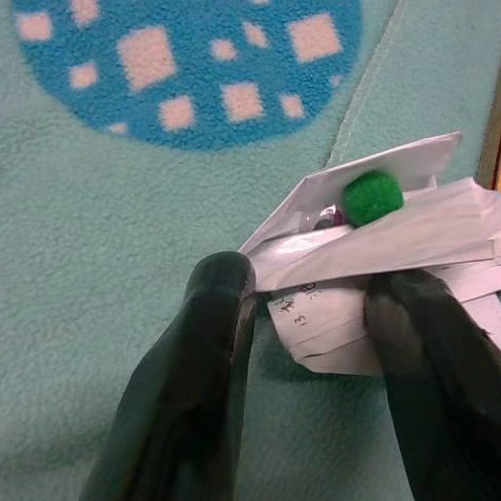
the green pompom aperture needed (inches) ... 0.7
the green pompom depth (inches) ... 4.5
